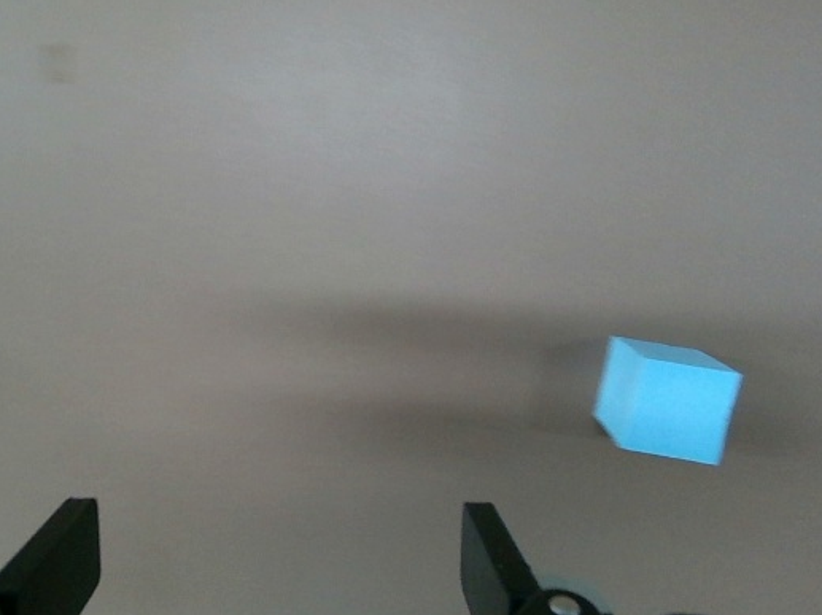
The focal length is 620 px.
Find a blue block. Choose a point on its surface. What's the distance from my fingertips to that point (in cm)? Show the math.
Where the fingertips would meet: at (282, 513), depth ≈ 16.4 cm
Blue block: at (668, 401), depth ≈ 36.7 cm
Ahead = object depth - fingertip depth = 36.7 - 16.4 = 20.3 cm
Right of the fingertips ≈ 21.9 cm
Down from the fingertips ≈ 1.1 cm
Straight-line distance = √(ahead² + right² + down²) = √(20.3² + 21.9² + 1.1²) = 29.9 cm
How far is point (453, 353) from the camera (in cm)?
44.1
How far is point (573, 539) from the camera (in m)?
0.45
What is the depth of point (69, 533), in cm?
13.2
